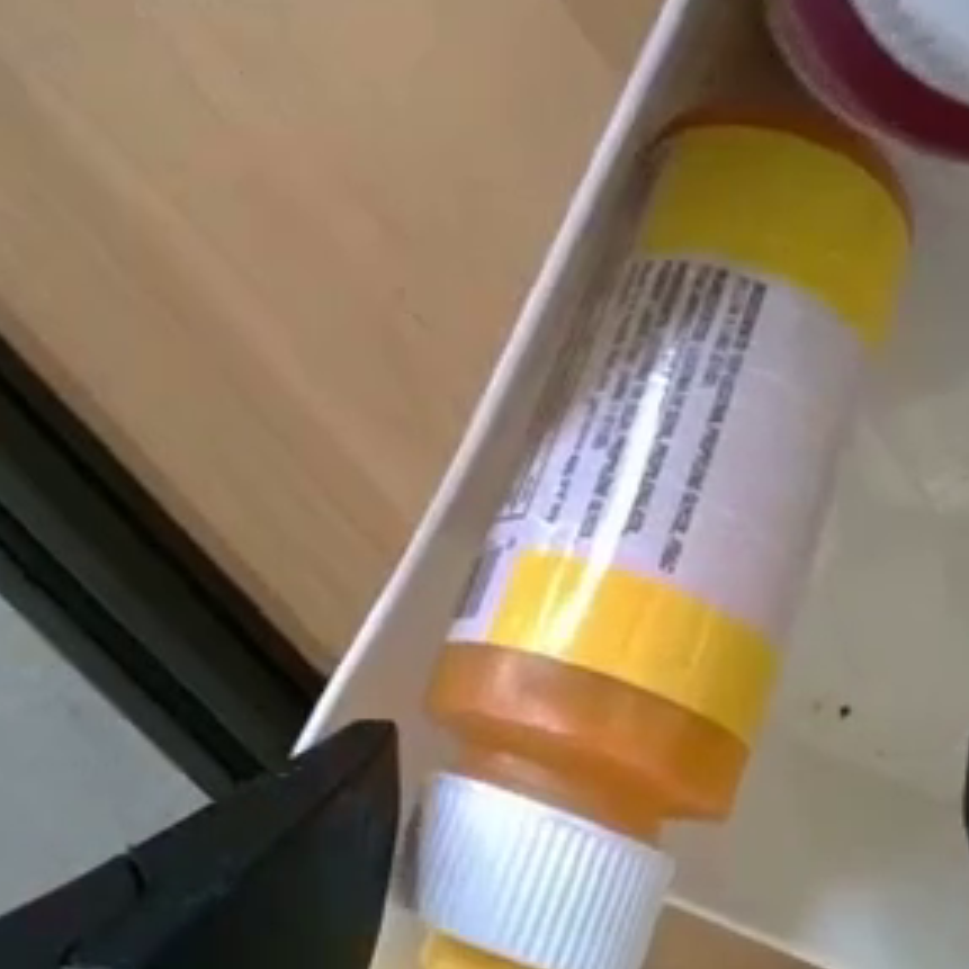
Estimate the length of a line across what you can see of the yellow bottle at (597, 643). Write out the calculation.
Real size ~ 3.1 cm
Edges: (465, 597), (764, 702)
Apparent size = sqrt((764 - 465)**2 + (702 - 597)**2) = 317 px
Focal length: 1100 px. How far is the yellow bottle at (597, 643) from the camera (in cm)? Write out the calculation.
Distance = focal length * real size / apparent size = 1100 * 3.1 / 317 = 10.8 cm
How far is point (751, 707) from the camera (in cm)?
10.8
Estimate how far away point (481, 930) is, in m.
0.10
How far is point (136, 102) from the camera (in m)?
0.15
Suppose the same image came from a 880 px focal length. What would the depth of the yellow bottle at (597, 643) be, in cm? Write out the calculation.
Distance = focal length * real size / apparent size = 880 * 3.1 / 317 = 8.6 cm
